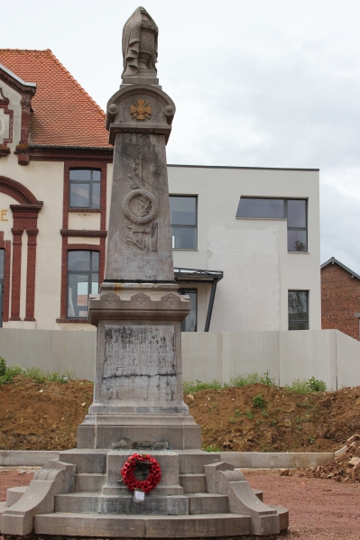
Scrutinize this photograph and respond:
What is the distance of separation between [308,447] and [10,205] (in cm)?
1456

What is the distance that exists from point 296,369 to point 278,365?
69cm

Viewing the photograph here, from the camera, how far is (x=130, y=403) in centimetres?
1035

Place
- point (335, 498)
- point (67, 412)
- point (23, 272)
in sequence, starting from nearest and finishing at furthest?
point (335, 498), point (67, 412), point (23, 272)

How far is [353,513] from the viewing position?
1222 cm

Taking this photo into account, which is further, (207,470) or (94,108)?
(94,108)

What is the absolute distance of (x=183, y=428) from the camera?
1013 cm

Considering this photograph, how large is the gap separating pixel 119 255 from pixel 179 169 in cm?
2409

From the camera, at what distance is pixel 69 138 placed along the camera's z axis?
30.7 metres

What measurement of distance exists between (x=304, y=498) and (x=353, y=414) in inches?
337

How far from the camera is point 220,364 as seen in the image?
26541 mm

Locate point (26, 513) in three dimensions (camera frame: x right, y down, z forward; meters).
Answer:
(-1.64, 2.60, 8.59)

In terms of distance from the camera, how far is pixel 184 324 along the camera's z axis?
110ft

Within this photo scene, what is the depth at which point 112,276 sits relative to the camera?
11.0 m

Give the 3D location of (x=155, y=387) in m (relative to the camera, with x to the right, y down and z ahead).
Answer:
(-0.32, 1.52, 10.47)

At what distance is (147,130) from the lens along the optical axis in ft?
37.4

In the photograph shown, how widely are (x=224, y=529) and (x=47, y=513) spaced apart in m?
1.96

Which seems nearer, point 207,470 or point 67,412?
point 207,470

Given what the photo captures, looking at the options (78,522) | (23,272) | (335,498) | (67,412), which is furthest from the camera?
(23,272)

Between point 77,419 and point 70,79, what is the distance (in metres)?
17.6

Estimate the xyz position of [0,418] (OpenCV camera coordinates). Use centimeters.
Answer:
(-477, 396, 2139)

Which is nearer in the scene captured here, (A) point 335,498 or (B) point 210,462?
(B) point 210,462

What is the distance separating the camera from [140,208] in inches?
439
